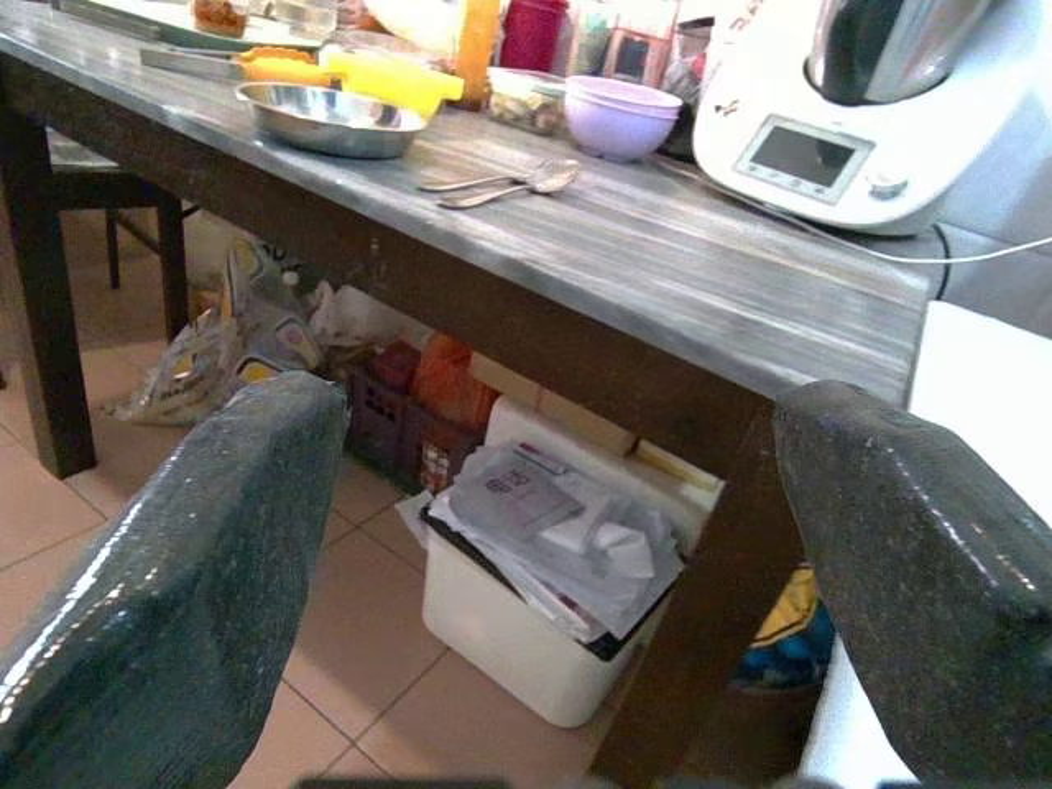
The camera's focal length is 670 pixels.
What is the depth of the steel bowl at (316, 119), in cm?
51.7
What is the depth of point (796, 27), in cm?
77.5
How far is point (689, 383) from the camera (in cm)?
40.8
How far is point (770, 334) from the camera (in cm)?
40.2
